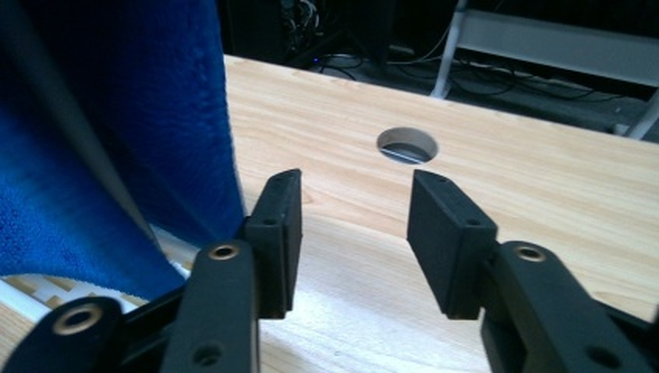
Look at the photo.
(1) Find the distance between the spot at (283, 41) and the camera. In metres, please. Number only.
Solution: 1.485
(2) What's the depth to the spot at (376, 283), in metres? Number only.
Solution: 0.189
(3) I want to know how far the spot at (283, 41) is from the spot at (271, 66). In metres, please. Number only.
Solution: 1.218
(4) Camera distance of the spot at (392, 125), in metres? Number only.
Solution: 0.300
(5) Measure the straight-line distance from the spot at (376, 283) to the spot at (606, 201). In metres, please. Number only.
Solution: 0.179
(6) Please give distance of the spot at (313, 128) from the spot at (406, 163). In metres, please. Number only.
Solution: 0.088
